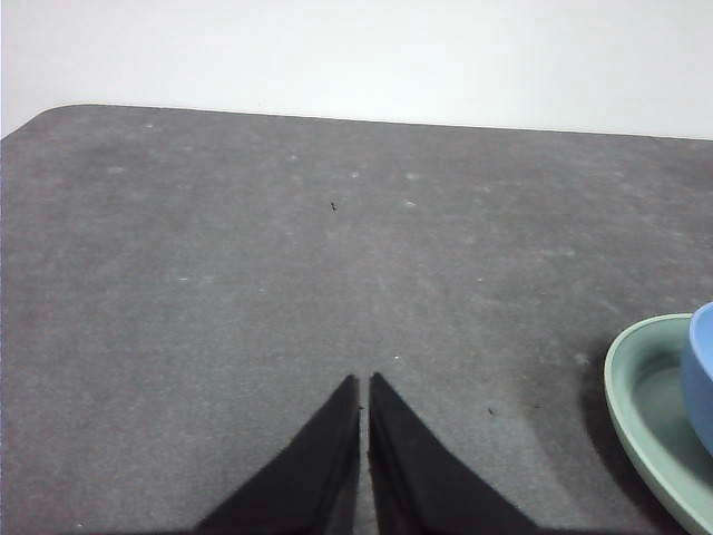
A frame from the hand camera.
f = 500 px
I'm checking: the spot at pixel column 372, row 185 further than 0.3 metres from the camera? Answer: Yes
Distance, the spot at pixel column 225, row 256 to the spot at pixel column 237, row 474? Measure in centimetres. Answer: 19.3 centimetres
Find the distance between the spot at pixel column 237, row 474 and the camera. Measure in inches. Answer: 9.2 inches
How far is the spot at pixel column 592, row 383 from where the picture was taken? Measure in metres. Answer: 0.307 metres
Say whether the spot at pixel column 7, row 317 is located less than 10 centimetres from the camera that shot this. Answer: No
